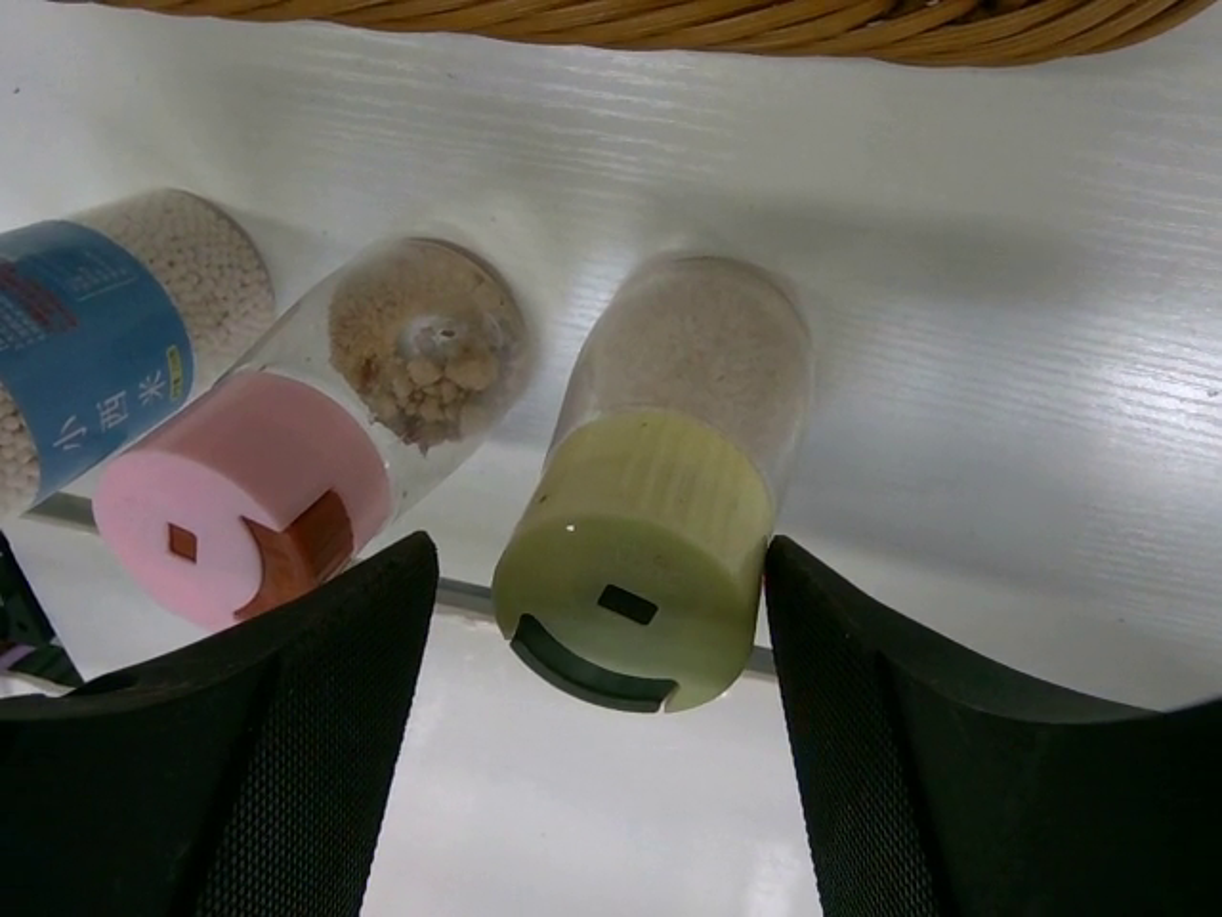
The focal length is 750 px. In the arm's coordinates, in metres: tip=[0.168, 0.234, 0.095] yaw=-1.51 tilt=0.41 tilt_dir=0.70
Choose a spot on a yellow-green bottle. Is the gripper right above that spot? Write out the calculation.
Yellow-green bottle: pixel (625, 587)
Spot straight below the gripper: (598, 549)
Offset right in the picture: about 0.012 m
Offset up in the picture: about 0.010 m (as if seen from straight overhead; perspective puts the point's pixel below the landing spot)
Picture right, in the arm's axes = (cos(yaw), sin(yaw)) = (cos(-1.51), sin(-1.51)) = (0.061, -0.998)
Picture up, in the arm's axes = (-sin(yaw), cos(yaw)) = (0.998, 0.061)
Move = offset right * picture right + offset up * picture up = 0.012 * (0.061, -0.998) + 0.010 * (0.998, 0.061) = (0.011, -0.011) m
Goal = tip + move = (0.168, 0.234) + (0.011, -0.011) = (0.179, 0.223) m
Length of the move = sqrt(0.011^2 + (-0.011)^2) = 0.016 m
Lined up (within 0.02 m)? 0.016 < 0.02, so yes
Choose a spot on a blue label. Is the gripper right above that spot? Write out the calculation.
Blue label: pixel (96, 344)
Spot straight below the gripper: (598, 549)
Offset right in the picture: about -0.129 m
Offset up in the picture: about 0.024 m
Picture right, in the arm's axes = (cos(yaw), sin(yaw)) = (cos(-1.51), sin(-1.51)) = (0.061, -0.998)
Picture up, in the arm's axes = (-sin(yaw), cos(yaw)) = (0.998, 0.061)
Move = offset right * picture right + offset up * picture up = -0.129 * (0.061, -0.998) + 0.024 * (0.998, 0.061) = (0.016, 0.130) m
Goal = tip + move = (0.168, 0.234) + (0.016, 0.130) = (0.184, 0.364) m
Length of the move = sqrt(0.016^2 + 0.130^2) = 0.131 m
Lined up (within 0.02 m)? 0.131 >= 0.02, so no
